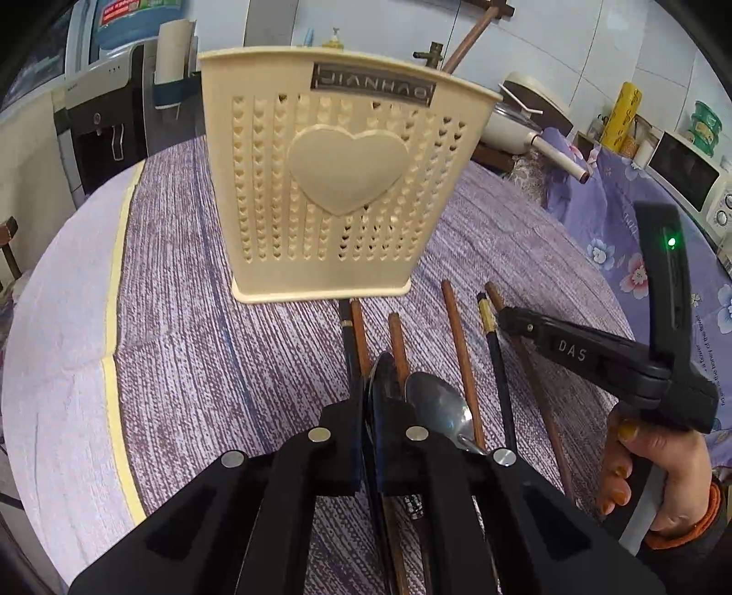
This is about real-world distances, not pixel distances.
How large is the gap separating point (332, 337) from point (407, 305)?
0.210ft

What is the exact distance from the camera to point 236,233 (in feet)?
0.45

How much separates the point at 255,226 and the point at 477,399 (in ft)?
0.56

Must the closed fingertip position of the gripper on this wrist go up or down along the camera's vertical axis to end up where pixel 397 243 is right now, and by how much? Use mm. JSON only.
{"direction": "up", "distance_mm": 75}

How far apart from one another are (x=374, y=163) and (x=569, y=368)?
0.14 m

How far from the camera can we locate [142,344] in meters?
0.14

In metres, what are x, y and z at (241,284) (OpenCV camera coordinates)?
(-0.082, -0.015, 0.171)

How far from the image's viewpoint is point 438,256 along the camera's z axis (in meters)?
0.25

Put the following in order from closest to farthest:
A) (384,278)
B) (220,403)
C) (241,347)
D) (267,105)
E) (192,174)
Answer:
1. (267,105)
2. (220,403)
3. (241,347)
4. (384,278)
5. (192,174)

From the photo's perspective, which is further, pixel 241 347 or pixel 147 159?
pixel 147 159

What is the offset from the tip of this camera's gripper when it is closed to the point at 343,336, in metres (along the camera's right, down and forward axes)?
(-0.015, -0.016, 0.048)

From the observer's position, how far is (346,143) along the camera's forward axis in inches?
4.28

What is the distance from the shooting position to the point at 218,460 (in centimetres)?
6.3

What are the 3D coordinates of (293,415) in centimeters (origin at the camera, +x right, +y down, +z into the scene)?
(-4.0, 5.9, 14.1)

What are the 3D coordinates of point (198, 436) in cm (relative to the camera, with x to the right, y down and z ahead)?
(-9.0, 6.9, 11.9)

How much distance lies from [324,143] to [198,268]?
0.481 ft

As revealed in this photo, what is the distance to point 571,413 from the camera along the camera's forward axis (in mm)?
170

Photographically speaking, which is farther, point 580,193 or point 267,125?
point 580,193

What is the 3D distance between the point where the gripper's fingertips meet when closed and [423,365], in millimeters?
60

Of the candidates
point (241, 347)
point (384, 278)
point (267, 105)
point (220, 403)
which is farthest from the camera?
point (384, 278)

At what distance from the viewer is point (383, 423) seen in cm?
8.4

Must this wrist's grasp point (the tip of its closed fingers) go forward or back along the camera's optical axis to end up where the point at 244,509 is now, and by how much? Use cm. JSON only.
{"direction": "back", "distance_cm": 7.6}

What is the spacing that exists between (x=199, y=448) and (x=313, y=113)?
0.17m

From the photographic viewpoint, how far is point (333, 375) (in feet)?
0.53

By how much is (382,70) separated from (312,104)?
1.26 inches

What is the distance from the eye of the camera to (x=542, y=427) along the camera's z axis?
0.16 metres
